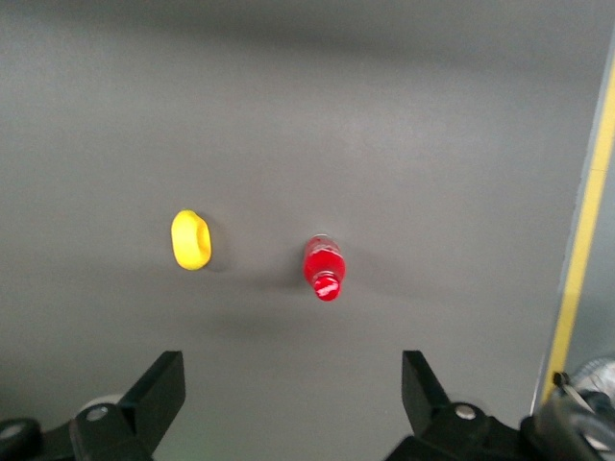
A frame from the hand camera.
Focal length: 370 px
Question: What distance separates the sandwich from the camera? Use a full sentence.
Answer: I can't see the sandwich here.

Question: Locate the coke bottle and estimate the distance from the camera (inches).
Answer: (x=324, y=266), 16.3 inches

